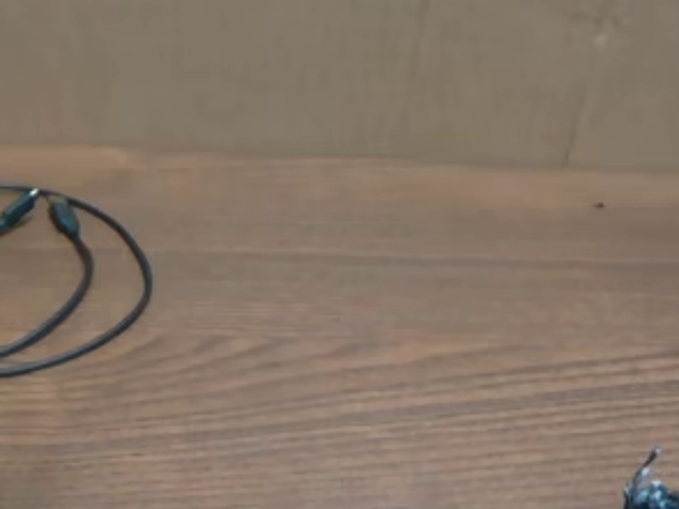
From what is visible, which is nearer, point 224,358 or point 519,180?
point 224,358

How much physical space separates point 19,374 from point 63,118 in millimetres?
294

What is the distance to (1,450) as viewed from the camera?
31.0cm

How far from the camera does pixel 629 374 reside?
0.42m

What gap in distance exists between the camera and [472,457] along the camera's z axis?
34.6 centimetres

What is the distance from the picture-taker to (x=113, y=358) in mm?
373

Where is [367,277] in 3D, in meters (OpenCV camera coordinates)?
(0.016, 0.014, 0.469)

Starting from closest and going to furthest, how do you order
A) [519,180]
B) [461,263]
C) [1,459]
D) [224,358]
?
[1,459], [224,358], [461,263], [519,180]

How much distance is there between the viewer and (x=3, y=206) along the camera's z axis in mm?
495

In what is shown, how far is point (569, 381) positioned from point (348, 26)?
1.057ft

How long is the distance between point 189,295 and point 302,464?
0.14 meters

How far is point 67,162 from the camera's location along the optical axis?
564 mm

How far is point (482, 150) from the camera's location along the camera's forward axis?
0.65 meters

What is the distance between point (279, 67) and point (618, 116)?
288 millimetres

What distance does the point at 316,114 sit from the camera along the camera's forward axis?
612 millimetres

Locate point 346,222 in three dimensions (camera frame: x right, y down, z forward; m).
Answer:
(0.003, -0.023, 0.531)

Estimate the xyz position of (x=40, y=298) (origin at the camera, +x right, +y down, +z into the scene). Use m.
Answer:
(-0.169, 0.025, 0.408)

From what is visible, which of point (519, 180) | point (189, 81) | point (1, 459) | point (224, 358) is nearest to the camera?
point (1, 459)

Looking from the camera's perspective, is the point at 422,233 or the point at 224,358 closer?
the point at 224,358

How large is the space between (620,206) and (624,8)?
0.510ft

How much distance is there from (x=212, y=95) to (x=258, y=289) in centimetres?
21.6

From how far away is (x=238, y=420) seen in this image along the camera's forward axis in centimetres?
34.7

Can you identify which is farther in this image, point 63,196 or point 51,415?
point 63,196
